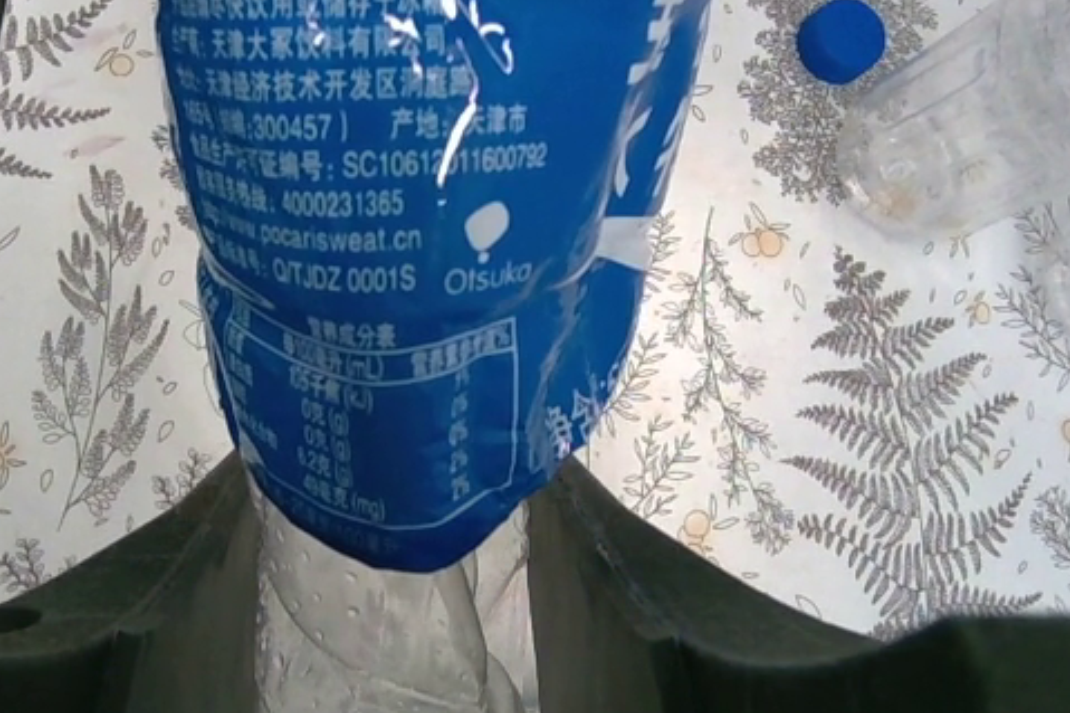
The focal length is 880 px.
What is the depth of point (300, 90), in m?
0.06
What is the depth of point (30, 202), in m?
0.27
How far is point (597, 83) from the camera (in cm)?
7.1
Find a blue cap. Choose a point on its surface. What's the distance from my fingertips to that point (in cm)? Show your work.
Where the fingertips would meet: pixel (403, 458), depth ≈ 14.9 cm
Blue cap: pixel (841, 39), depth ≈ 32.2 cm
Forward = object depth − fingertip depth = 32.2 − 14.9 = 17.3 cm
Right of the fingertips ≈ 16.0 cm
Down from the fingertips ≈ -13.2 cm
Straight-line distance = √(forward² + right² + down²) = √(17.3² + 16.0² + (-13.2)²) = 27.0 cm
